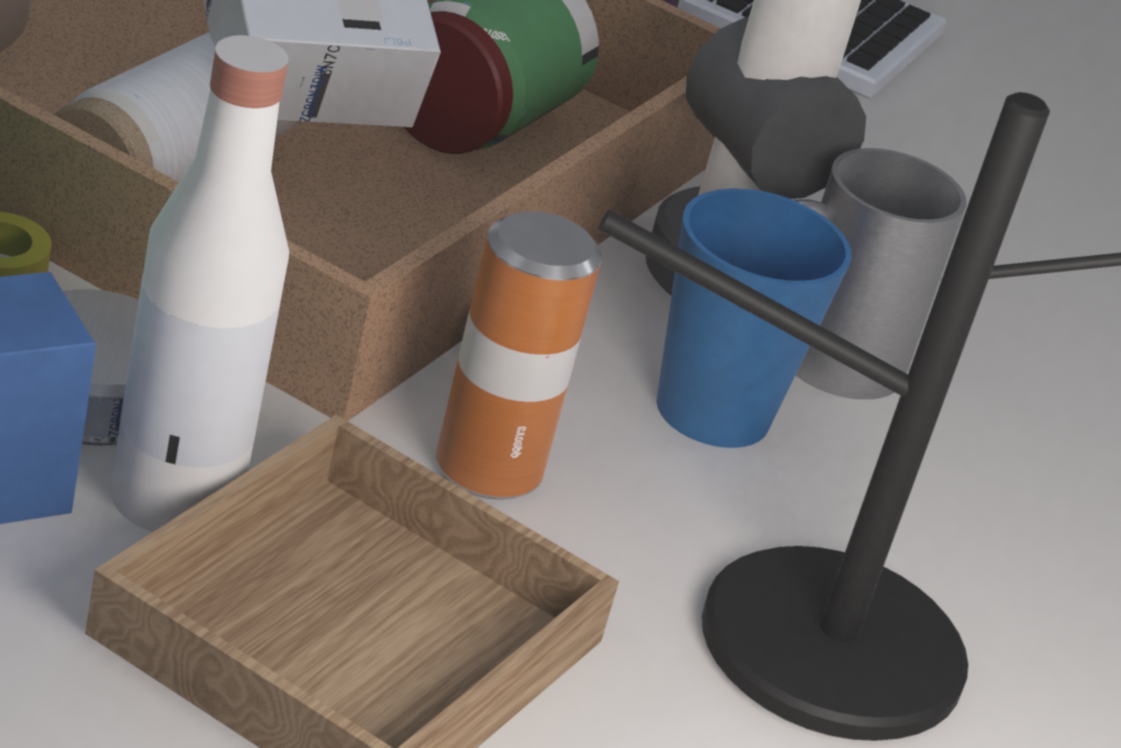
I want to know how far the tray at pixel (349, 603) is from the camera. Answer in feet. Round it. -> From the lens, the tray at pixel (349, 603) is about 4 feet away.
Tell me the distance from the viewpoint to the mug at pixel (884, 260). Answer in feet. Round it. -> Along the camera's viewing axis, the mug at pixel (884, 260) is 4 feet out.
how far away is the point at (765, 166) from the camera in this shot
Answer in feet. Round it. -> The estimated depth of the point at (765, 166) from the camera is 5 feet.
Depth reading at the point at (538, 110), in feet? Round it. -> The picture puts the point at (538, 110) at a depth of 5 feet.
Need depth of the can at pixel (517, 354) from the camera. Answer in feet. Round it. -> The range from the camera to the can at pixel (517, 354) is 4 feet.
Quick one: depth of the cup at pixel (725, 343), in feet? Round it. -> The distance between the camera and the cup at pixel (725, 343) comes out to 4 feet.
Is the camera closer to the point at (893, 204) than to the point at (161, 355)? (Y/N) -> N
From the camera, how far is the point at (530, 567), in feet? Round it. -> The z-distance from the camera to the point at (530, 567) is 4 feet.
